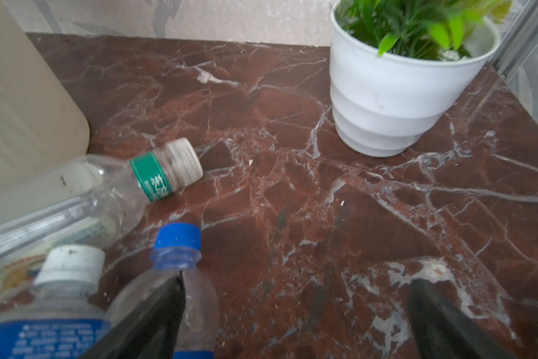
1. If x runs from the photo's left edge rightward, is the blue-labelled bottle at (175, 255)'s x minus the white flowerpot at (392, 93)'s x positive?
no
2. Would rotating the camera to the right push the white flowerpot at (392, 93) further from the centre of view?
no
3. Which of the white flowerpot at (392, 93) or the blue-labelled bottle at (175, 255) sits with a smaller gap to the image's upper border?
the white flowerpot
